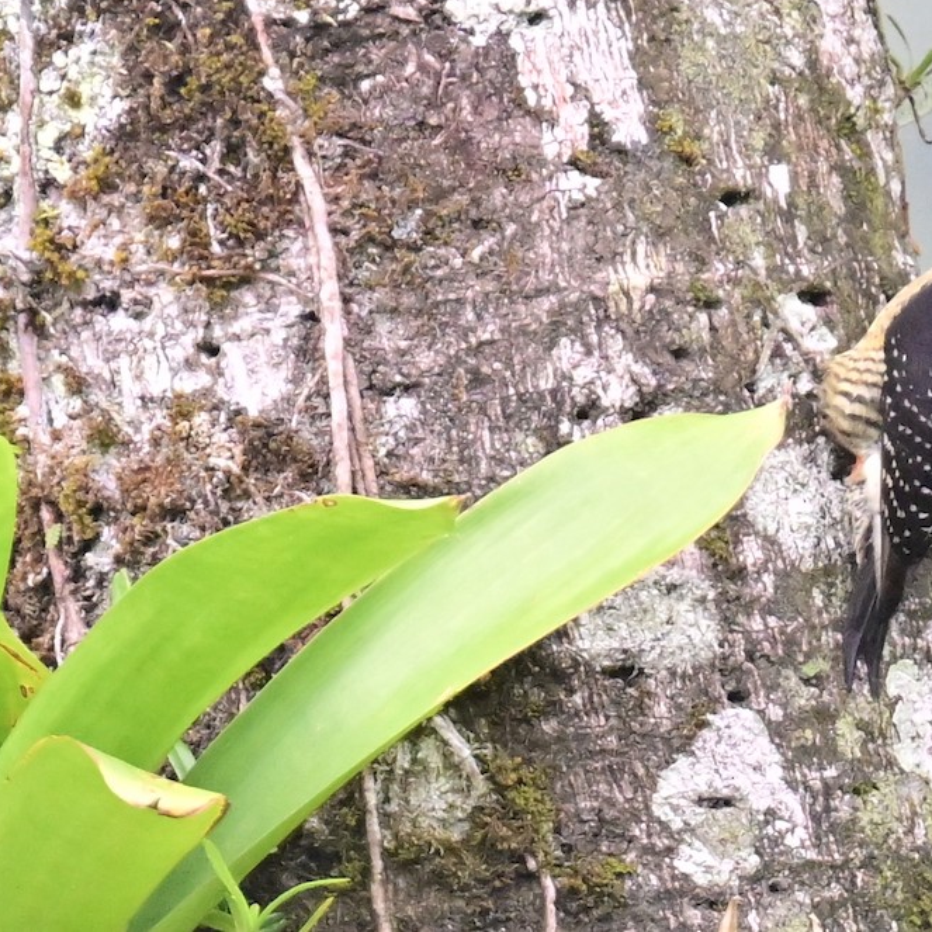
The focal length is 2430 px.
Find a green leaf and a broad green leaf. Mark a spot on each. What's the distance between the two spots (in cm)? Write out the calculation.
Green leaf: at (464, 622), depth ≈ 67.9 cm
Broad green leaf: at (215, 622), depth ≈ 66.8 cm
Offset in the image plane ≈ 6.7 cm
Depth offset = 67.9 − 66.8 = 1.1 cm
Straight-line distance = √(offset in the image plane² + depth offset²) = √(6.7² + 1.1²) = 6.8 cm
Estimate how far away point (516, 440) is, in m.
0.768
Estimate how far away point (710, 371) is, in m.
0.794
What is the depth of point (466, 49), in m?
0.784
